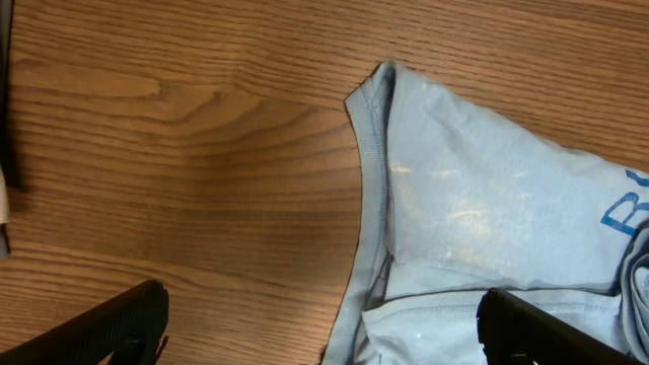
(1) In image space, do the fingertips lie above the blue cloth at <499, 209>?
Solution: no
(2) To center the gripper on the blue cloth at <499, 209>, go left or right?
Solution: right
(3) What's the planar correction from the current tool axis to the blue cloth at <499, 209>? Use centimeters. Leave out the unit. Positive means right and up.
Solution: (11.4, -3.8)
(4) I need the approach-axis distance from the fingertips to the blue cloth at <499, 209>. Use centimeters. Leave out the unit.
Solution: 11.6
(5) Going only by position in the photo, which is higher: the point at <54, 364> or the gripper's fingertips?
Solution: the gripper's fingertips
